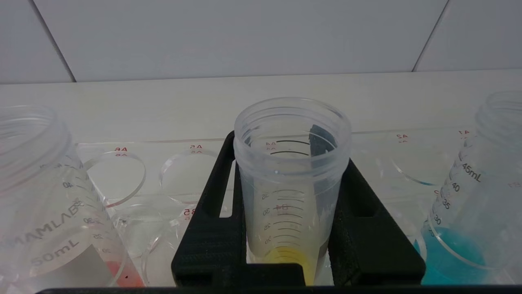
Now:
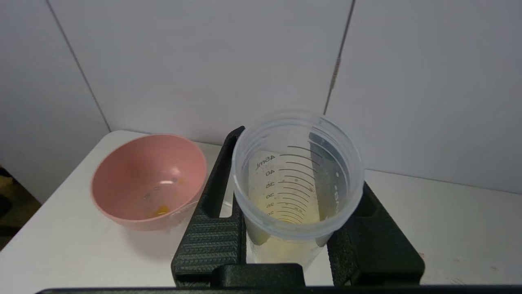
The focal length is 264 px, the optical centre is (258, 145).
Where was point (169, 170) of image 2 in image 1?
out of view
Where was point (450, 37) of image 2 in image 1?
out of view
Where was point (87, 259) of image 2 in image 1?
out of view
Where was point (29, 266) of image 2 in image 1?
out of view
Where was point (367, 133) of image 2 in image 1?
out of view
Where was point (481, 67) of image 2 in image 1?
out of view
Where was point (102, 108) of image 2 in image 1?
out of view
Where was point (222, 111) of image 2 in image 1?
out of view
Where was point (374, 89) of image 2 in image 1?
out of view
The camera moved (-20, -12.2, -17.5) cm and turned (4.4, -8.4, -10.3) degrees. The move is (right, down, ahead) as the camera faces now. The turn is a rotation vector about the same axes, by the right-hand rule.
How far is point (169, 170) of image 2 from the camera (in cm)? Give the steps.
Match in image 1: out of view, so can't triangulate
Estimated depth: about 42.3 cm
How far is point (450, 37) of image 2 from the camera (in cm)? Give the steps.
Match in image 1: out of view, so can't triangulate
Estimated depth: about 29.6 cm
